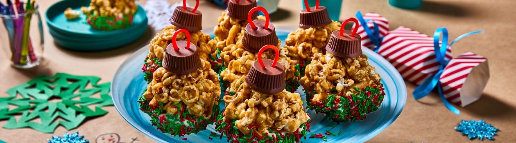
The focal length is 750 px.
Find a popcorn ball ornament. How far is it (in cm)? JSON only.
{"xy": [182, 91], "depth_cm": 58.5}
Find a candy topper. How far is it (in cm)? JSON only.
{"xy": [267, 73], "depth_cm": 55.5}
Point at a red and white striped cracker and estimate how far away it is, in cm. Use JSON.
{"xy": [411, 53], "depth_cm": 79.5}
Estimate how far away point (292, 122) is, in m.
0.57
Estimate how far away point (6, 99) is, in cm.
76.7
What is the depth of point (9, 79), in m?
0.81
